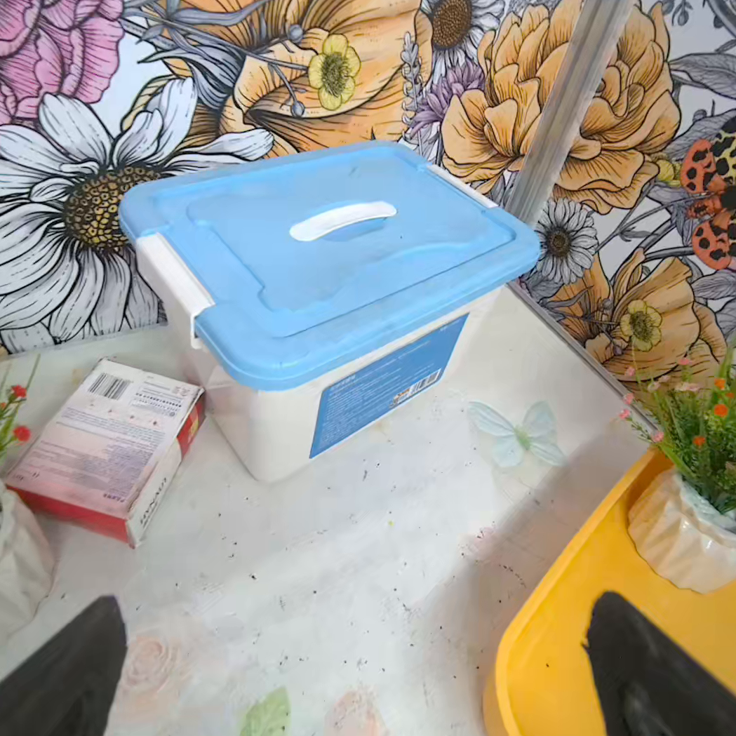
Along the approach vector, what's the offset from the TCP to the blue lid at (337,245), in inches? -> Around 13.0 inches to go.
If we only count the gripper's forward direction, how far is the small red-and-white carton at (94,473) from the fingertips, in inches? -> About 9.1 inches, forward only.
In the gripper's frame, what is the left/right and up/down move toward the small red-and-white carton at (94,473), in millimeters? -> You'd move 211 millimeters left and 157 millimeters down.
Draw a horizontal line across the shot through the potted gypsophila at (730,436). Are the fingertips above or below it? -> In the shot, the fingertips are below the potted gypsophila at (730,436).
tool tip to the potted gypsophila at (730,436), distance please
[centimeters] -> Around 41.6 centimeters to the potted gypsophila at (730,436).
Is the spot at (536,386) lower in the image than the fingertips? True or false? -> False.
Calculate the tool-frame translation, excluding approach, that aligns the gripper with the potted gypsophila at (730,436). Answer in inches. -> Shift 11.8 inches right and 5.5 inches down.
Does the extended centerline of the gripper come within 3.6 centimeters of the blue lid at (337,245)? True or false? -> True
